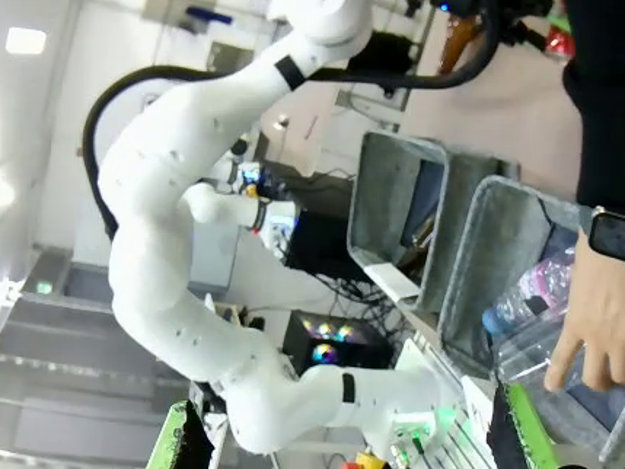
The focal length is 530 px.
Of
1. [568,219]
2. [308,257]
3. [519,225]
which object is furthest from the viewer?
[308,257]

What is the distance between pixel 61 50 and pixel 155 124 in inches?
196.61

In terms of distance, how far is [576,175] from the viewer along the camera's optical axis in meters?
0.564

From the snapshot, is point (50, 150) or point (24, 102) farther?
point (50, 150)

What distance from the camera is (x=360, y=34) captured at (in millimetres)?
568

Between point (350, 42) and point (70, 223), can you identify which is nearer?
point (350, 42)

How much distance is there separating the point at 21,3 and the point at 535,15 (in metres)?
3.825

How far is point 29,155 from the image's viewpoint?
14.409 feet

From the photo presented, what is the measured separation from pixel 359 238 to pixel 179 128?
1.397 ft

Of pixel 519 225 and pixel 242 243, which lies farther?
pixel 242 243

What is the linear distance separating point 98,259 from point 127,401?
2.173 meters

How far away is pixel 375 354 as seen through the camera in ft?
7.125

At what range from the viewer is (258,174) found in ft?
7.647

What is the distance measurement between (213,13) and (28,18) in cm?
223.2

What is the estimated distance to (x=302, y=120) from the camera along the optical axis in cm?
202.8

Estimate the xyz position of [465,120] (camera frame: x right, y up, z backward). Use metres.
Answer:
(0.241, 0.185, -0.810)

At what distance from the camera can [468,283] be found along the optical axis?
0.603m

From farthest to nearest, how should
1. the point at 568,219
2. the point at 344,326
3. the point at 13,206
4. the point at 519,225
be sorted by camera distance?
the point at 13,206
the point at 344,326
the point at 519,225
the point at 568,219

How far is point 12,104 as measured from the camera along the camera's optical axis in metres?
3.607

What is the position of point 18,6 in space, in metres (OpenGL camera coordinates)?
(-2.099, 1.667, -3.159)

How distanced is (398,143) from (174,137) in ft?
1.310

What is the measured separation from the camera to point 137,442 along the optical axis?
3589 millimetres

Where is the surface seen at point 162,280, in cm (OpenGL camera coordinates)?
(-17.7, -5.2, -60.9)
